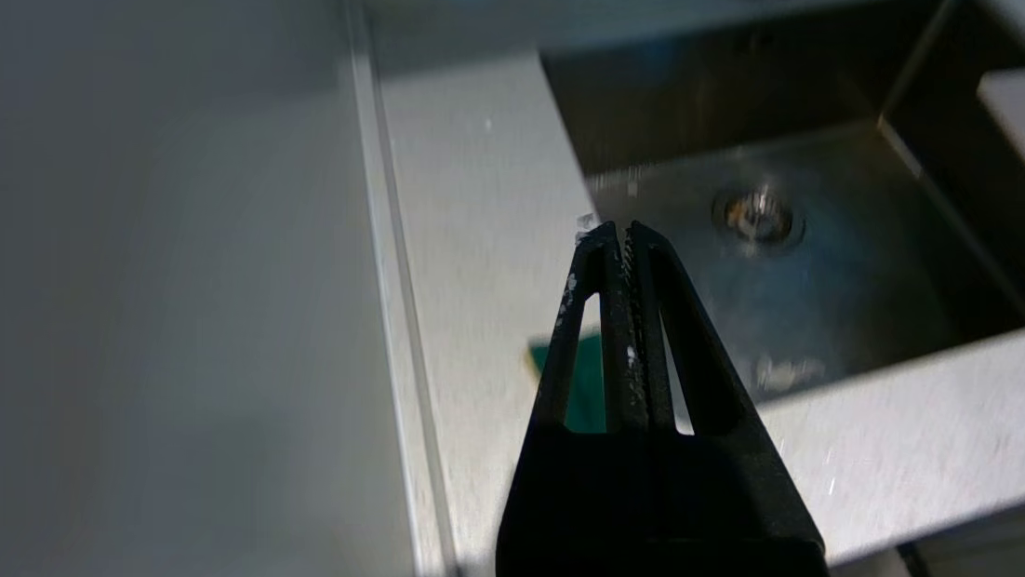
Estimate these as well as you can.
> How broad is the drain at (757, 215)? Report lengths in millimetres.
118 millimetres
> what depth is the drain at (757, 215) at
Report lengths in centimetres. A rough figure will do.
77 centimetres
